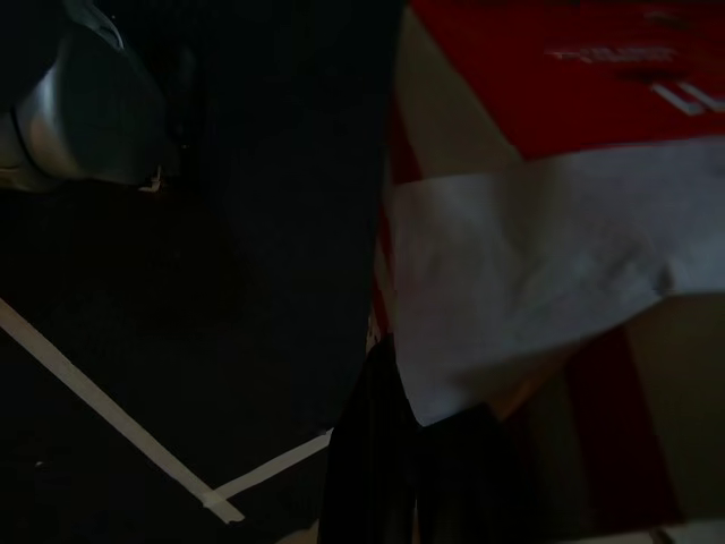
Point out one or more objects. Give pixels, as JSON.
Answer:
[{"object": "red-and-white carton", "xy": [566, 227]}]

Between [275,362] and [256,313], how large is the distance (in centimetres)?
9.9

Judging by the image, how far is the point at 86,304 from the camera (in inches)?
26.05

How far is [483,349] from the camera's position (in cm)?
6.9

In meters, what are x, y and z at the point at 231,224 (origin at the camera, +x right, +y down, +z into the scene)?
(-0.191, -0.064, 0.666)

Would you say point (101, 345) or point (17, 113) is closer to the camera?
point (17, 113)

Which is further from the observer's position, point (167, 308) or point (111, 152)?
point (167, 308)

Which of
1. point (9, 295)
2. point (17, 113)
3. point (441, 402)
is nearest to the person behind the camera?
point (441, 402)

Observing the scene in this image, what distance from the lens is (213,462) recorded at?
2.727 feet

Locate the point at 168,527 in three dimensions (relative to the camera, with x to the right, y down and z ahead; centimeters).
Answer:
(-36.7, 48.7, 85.8)

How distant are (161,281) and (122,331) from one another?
0.102 meters

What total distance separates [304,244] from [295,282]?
67mm

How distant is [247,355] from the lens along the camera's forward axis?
759 millimetres

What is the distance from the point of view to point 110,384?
723mm

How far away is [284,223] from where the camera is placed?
68.2 cm

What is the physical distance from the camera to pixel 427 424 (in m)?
0.070

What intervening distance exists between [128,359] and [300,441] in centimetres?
33.7

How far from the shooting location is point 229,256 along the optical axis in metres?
0.685
